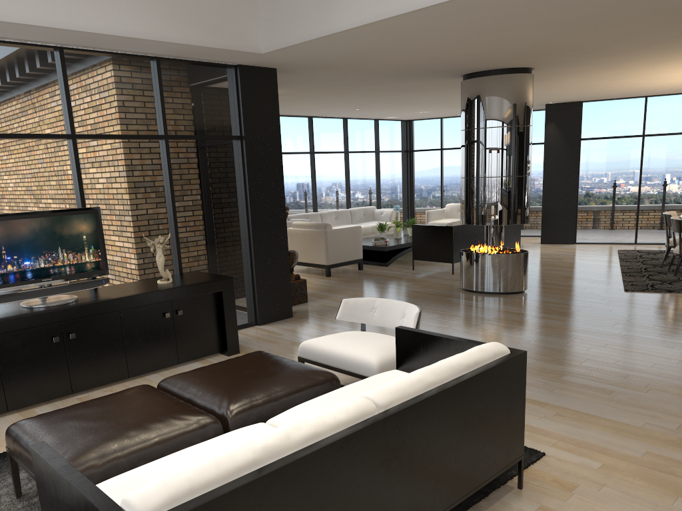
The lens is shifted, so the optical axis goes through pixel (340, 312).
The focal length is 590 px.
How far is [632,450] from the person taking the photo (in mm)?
3401

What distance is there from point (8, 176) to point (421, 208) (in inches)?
421

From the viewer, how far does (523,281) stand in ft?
24.8

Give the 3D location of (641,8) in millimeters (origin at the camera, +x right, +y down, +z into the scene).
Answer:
(2270, -2293, 4449)

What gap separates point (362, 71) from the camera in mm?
6706

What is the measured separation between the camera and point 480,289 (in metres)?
7.67

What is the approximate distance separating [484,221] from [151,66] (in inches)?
167

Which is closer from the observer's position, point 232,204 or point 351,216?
point 232,204

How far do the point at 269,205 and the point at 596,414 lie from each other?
13.1 ft

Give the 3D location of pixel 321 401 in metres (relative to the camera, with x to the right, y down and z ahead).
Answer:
(-0.10, 0.45, 2.98)

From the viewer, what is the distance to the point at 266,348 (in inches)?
225

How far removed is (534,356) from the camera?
5103 millimetres

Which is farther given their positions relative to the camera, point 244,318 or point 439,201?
point 439,201

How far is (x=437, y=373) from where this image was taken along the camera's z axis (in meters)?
2.50

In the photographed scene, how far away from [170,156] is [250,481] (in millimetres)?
4592

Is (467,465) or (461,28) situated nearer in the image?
(467,465)

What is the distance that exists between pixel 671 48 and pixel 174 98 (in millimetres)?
5106

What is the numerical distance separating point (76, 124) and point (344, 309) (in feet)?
9.26

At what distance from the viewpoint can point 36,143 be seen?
484 centimetres

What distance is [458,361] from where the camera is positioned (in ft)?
8.59

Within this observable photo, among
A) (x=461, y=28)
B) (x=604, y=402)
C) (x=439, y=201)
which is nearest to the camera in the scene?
(x=604, y=402)

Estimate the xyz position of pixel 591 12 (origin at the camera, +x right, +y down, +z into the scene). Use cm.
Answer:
(191, -228, 448)

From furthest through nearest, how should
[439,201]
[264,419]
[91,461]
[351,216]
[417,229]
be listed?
[439,201] > [351,216] > [417,229] > [264,419] > [91,461]
